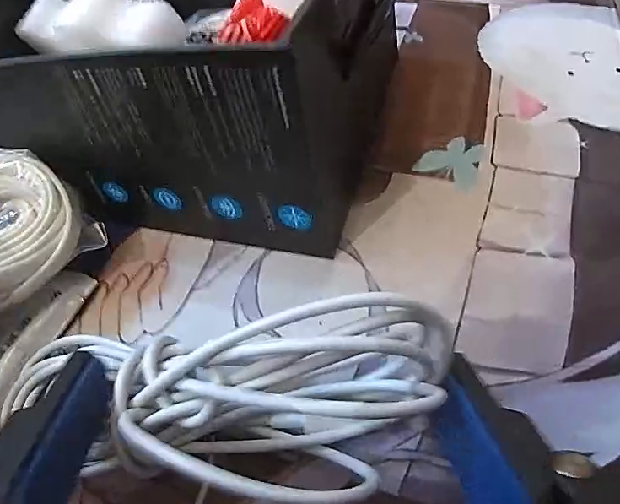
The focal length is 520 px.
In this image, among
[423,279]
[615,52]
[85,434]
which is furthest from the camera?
[615,52]

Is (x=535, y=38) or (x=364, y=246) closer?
(x=364, y=246)

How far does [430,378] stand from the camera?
0.340 feet

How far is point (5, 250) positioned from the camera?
0.13 meters

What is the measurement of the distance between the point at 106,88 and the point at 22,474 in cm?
9.4

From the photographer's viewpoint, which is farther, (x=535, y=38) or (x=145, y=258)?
(x=535, y=38)

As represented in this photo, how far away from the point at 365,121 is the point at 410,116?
3.0 centimetres

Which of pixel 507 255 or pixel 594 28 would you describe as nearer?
pixel 507 255

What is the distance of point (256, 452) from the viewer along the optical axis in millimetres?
119

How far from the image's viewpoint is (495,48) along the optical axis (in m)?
0.21

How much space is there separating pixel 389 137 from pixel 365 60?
34 millimetres

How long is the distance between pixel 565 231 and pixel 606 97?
7.8 centimetres

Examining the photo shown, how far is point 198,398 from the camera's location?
10.1 centimetres

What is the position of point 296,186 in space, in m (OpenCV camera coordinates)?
(-0.003, -0.016, 0.131)

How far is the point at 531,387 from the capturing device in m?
0.12

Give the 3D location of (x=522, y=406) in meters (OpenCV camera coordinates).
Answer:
(0.052, 0.038, 0.115)

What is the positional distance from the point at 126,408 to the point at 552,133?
0.16 metres

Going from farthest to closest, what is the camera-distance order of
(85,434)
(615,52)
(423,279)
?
(615,52)
(423,279)
(85,434)

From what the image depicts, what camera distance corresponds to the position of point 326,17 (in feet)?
0.39

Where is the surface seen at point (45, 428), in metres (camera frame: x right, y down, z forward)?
(-0.045, 0.031, 0.078)

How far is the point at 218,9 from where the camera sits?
0.21m

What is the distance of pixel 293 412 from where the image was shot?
0.10m

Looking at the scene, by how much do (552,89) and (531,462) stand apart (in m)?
0.16
